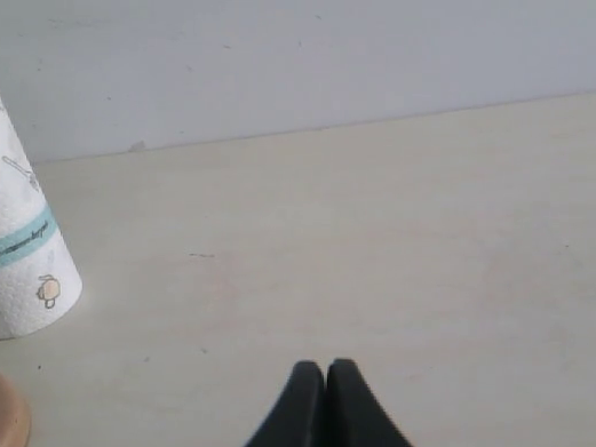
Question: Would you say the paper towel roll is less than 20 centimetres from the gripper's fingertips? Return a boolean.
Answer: false

